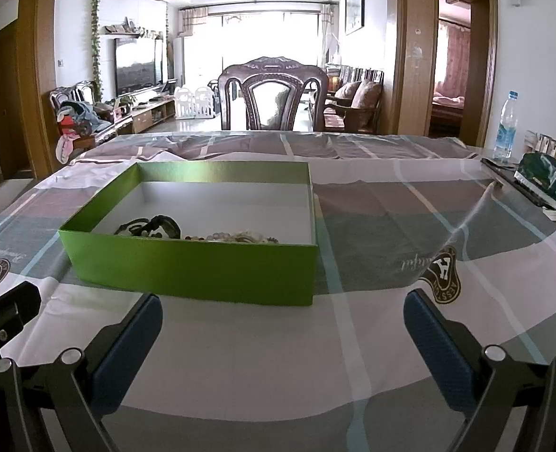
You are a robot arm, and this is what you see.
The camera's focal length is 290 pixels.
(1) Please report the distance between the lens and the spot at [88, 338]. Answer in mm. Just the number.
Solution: 228
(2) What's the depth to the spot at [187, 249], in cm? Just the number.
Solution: 24.8
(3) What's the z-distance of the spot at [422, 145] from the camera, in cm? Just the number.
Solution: 76.0
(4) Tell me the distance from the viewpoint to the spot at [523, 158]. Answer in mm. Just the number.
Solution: 467
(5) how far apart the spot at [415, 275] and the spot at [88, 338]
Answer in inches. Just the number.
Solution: 14.2
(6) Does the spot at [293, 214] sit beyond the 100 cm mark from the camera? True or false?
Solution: False.
